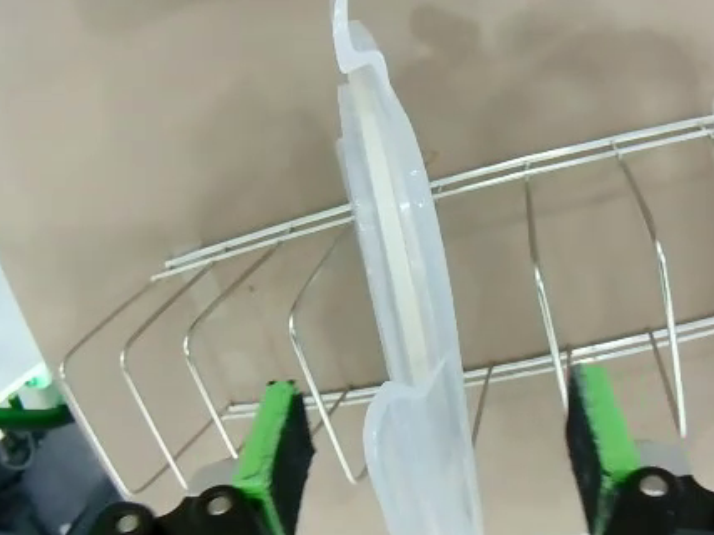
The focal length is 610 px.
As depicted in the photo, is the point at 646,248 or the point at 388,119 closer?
the point at 388,119

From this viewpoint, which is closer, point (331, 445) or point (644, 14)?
point (644, 14)

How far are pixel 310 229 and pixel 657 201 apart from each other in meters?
0.154

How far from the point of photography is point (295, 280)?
294 millimetres

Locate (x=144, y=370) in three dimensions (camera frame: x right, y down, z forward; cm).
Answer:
(-12.8, 6.1, 34.9)

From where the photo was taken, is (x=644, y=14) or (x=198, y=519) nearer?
(x=198, y=519)

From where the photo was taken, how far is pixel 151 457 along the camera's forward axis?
0.378 meters

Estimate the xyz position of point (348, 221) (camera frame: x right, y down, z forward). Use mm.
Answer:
(-4, -21, 274)

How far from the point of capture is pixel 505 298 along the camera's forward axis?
0.266m

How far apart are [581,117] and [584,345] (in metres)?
0.103

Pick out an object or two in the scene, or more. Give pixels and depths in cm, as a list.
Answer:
- lid [388,214]: 9.9 cm
- rack [562,159]: 23.7 cm

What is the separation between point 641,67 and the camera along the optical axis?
0.700 feet

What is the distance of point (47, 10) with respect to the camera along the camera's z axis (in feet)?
0.921

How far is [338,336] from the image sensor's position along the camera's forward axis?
11.76 inches

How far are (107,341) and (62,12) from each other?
192mm

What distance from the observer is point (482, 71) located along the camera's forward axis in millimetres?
233

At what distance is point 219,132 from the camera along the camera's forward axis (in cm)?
27.7

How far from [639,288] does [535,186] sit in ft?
0.214
